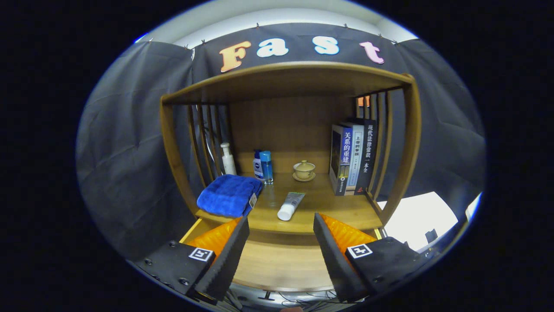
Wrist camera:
Which is closer to the camera if you compare the surface at (245, 133) and the surface at (390, 114)?
The surface at (390, 114)
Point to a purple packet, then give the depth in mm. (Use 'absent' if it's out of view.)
absent
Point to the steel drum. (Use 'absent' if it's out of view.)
absent
Tell me how far into the scene the top shelf at (285, 80) sits, measured from the camera. Measure in mm. (Use 'absent' if it's out of view.)
~285 millimeters
For the surface at (371, 185) and the surface at (381, 114), which is farther from the camera?
The surface at (371, 185)
